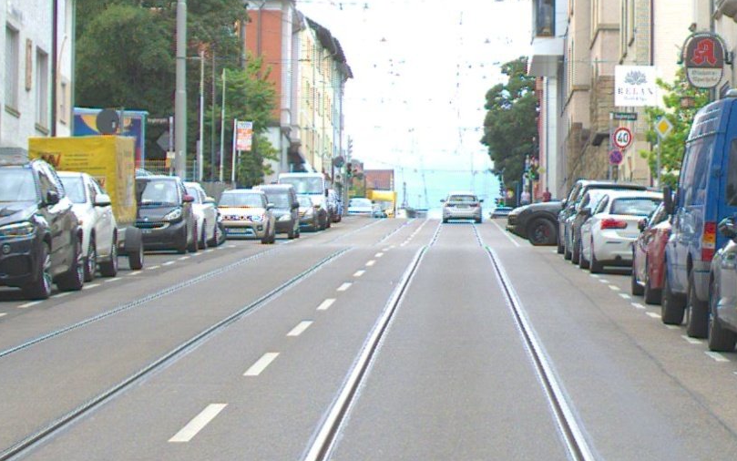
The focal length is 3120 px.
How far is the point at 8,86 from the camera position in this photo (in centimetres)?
5967

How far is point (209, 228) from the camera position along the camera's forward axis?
60696 millimetres

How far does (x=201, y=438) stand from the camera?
1786cm

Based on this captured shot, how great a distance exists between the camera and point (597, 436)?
18.6 m

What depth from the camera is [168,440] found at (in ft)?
58.3

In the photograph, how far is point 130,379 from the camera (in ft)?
75.1

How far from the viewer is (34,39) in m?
63.4

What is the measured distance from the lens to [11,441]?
1753 centimetres
